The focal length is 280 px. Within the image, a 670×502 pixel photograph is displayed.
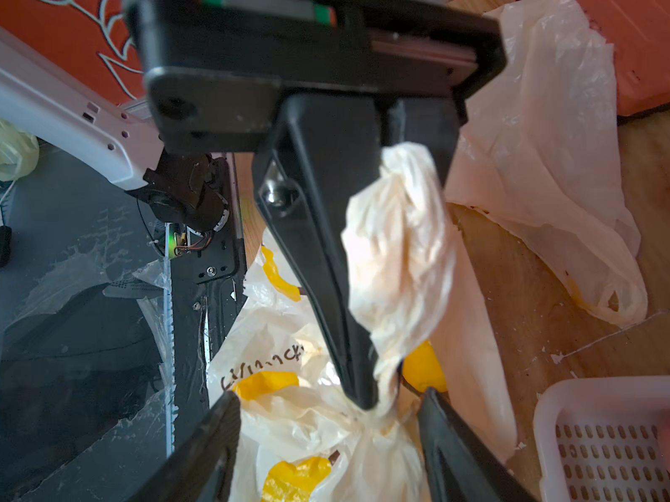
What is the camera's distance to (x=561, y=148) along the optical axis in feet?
1.17

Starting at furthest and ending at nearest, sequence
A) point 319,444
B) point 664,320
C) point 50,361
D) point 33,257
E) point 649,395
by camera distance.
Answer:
point 33,257 → point 50,361 → point 664,320 → point 649,395 → point 319,444

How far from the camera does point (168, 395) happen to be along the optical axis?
0.38 meters

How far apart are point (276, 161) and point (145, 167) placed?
286 mm

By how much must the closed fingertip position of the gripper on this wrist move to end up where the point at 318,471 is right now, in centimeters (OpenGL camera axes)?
(-0.7, -4.5, -3.4)

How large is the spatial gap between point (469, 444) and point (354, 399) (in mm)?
31

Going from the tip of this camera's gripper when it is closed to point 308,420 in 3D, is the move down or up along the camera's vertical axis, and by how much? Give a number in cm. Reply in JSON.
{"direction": "down", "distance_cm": 2.3}

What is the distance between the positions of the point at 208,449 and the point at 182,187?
0.31 meters

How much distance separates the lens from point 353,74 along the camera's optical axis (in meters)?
0.07

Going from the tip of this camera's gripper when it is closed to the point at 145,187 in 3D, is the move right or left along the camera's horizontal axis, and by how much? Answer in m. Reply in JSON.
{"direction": "left", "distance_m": 0.206}

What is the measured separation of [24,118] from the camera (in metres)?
0.23

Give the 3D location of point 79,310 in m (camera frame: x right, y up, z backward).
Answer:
(-0.406, -0.088, -0.441)

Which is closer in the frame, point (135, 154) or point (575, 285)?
point (135, 154)

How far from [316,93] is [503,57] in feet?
0.18

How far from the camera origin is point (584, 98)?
0.35 meters

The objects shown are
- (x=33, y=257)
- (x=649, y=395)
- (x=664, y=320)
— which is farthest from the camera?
(x=33, y=257)

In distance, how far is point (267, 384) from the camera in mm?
142

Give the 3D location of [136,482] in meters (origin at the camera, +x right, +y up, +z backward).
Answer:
(-0.247, -0.269, -0.351)

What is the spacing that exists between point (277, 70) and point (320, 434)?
132 mm

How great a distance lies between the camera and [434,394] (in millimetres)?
91

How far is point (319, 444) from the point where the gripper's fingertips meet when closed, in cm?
4.6

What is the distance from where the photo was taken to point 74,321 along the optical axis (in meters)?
0.44

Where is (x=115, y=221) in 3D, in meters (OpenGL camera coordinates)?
(-0.384, 0.048, -0.484)

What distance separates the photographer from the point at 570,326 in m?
0.33

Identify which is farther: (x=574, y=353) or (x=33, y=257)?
(x=33, y=257)

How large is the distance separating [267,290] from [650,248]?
44.3 centimetres

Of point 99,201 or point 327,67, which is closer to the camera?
point 327,67
